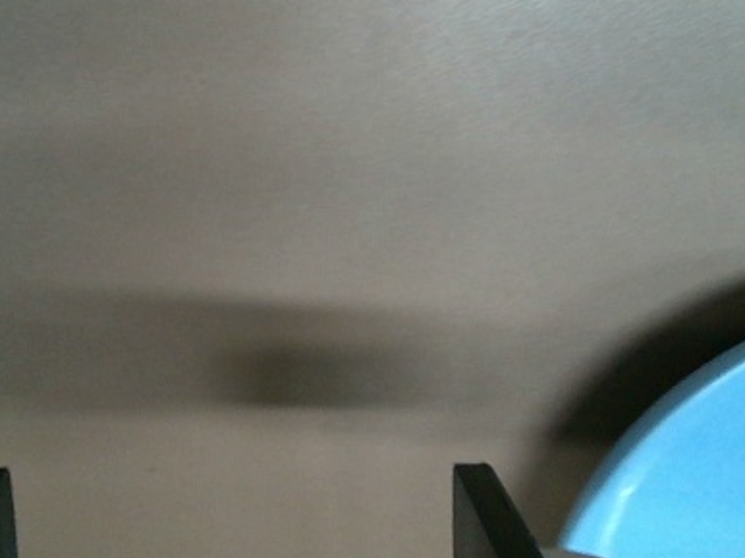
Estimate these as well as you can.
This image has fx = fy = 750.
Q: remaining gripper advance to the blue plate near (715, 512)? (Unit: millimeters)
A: About 44 millimeters.
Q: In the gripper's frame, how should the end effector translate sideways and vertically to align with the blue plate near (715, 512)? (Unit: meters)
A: It's 0.13 meters to the right and 0.03 meters down in the gripper's frame.
